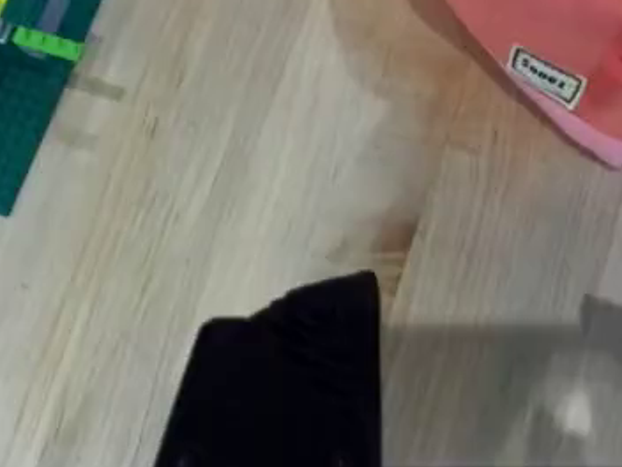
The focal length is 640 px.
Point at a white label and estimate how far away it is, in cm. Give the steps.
Pixel: (564, 85)
Opposite edges: (509, 59), (580, 94)
Size in the image = √((580 − 509)² + (94 − 59)²) = 79 px
Physical size ≈ 3.6 cm
Depth = focal length × physical size ÷ size in the image = 640 × 3.6 ÷ 79 = 29.2 cm
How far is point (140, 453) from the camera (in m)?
0.301
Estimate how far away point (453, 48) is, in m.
0.334
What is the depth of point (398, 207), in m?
0.318
